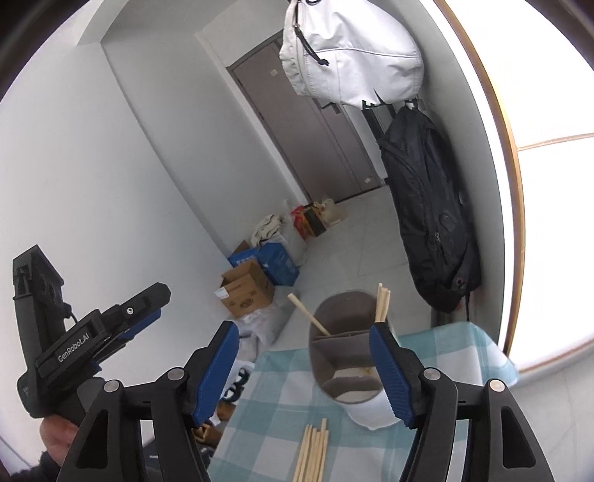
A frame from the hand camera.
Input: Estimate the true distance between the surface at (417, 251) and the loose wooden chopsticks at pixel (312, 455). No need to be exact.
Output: Approximately 42 centimeters
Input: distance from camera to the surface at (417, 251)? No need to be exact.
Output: Approximately 45 centimeters
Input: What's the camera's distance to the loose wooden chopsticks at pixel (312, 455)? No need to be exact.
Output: Approximately 25 centimeters
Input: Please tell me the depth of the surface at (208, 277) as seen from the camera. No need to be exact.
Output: Approximately 134 centimeters
